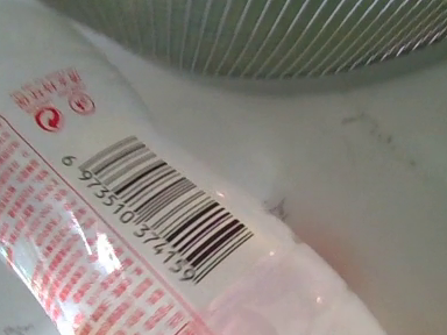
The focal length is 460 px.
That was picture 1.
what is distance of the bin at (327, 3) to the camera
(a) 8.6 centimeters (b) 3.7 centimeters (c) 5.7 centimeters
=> (a) 8.6 centimeters
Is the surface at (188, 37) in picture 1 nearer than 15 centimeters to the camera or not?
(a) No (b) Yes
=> (b) Yes
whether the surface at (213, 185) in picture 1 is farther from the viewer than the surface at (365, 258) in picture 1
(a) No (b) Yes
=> (a) No
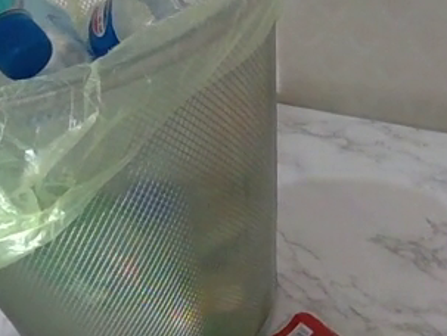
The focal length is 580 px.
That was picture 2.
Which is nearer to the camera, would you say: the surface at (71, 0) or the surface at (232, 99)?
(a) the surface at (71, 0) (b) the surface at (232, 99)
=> (b) the surface at (232, 99)
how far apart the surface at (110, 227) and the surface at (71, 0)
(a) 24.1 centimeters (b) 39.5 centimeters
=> (a) 24.1 centimeters
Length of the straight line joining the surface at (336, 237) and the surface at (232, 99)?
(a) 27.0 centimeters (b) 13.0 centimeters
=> (a) 27.0 centimeters
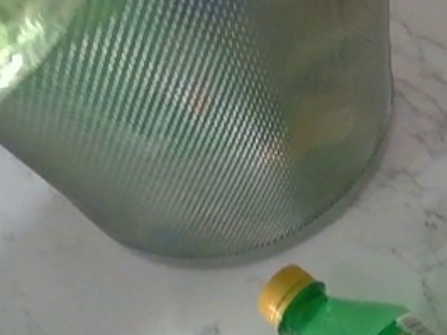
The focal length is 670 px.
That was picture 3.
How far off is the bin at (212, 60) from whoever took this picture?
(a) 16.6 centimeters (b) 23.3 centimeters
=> (b) 23.3 centimeters
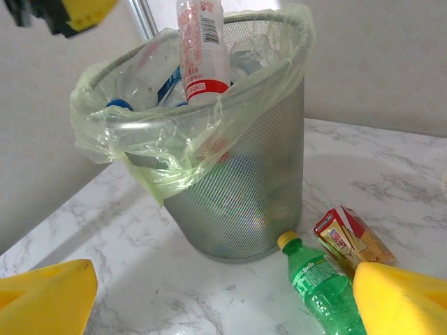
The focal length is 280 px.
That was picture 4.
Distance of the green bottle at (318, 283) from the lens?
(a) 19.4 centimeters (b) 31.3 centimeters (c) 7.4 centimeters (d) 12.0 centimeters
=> (b) 31.3 centimeters
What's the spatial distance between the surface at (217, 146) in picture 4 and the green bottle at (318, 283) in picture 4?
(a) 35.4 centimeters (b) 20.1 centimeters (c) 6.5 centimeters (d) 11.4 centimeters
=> (b) 20.1 centimeters
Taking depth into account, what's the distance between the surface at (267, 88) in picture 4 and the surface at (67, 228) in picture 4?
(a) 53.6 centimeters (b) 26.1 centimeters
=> (a) 53.6 centimeters
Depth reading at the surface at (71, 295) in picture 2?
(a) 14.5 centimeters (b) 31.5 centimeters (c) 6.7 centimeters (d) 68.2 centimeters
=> (b) 31.5 centimeters
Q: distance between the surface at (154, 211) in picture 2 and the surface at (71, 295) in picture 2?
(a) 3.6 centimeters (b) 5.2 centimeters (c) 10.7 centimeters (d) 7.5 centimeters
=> (d) 7.5 centimeters
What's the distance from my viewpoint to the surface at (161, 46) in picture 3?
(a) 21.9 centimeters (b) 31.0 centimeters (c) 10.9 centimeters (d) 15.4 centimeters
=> (a) 21.9 centimeters
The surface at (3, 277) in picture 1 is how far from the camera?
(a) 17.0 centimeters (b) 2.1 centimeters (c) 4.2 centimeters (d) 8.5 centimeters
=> (a) 17.0 centimeters
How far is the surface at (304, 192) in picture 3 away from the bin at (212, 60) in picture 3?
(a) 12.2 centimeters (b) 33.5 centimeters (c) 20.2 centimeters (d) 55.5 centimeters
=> (a) 12.2 centimeters
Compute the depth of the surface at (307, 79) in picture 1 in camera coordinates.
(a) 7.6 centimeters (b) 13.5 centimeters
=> (b) 13.5 centimeters
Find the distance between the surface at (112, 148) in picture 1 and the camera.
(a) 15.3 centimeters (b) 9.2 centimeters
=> (b) 9.2 centimeters
